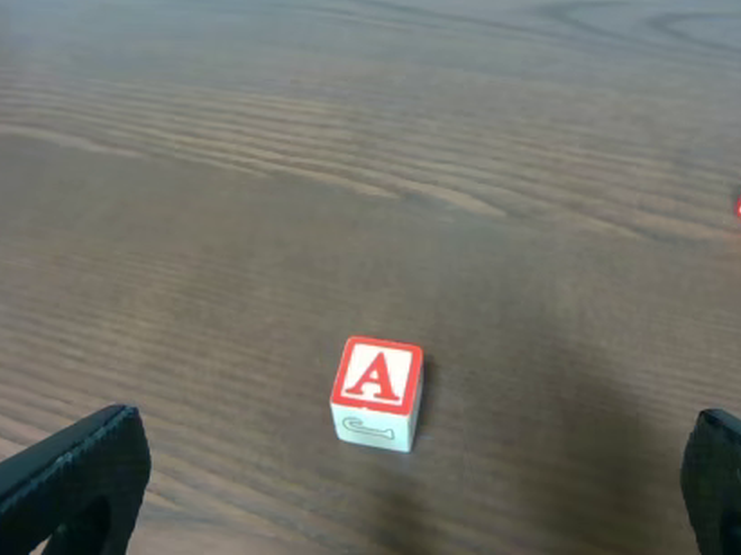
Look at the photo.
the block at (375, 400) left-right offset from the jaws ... left: 1.2 centimetres
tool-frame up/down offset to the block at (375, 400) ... down: 7.7 centimetres
